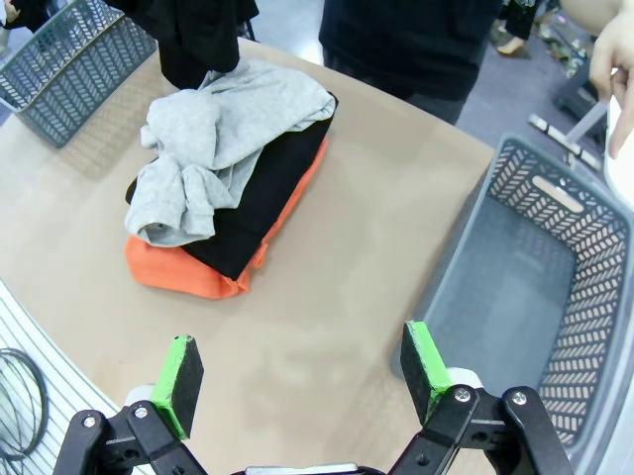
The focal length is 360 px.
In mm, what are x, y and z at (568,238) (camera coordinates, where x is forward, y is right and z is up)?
(437, 369, 13)

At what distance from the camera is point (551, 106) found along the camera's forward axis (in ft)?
5.645

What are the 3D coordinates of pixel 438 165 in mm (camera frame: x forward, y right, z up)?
(492, 177, 119)

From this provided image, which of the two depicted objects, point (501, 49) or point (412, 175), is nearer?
point (412, 175)

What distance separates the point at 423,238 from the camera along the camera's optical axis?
0.453 m

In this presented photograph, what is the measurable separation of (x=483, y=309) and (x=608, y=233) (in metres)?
0.212

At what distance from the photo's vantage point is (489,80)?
1754 mm

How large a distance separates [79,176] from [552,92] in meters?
2.417

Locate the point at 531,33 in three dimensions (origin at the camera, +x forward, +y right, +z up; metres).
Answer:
(1.976, 1.593, 1.588)

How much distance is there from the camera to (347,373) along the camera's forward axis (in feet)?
1.305

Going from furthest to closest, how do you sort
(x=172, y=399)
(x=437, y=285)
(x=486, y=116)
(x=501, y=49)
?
(x=501, y=49), (x=486, y=116), (x=437, y=285), (x=172, y=399)

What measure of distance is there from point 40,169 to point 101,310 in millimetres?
307

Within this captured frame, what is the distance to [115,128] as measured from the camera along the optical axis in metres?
0.514

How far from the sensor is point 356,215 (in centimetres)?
46.3

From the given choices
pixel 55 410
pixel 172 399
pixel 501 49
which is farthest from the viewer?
pixel 501 49

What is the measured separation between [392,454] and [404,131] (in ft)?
1.455

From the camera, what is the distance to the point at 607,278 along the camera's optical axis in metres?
0.346

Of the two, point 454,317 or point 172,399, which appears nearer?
point 172,399

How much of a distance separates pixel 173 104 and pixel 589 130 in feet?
7.392

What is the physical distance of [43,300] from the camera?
0.417 metres

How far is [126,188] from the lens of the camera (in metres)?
0.475

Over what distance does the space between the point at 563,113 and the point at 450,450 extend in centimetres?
235.8

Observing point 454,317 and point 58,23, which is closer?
point 454,317
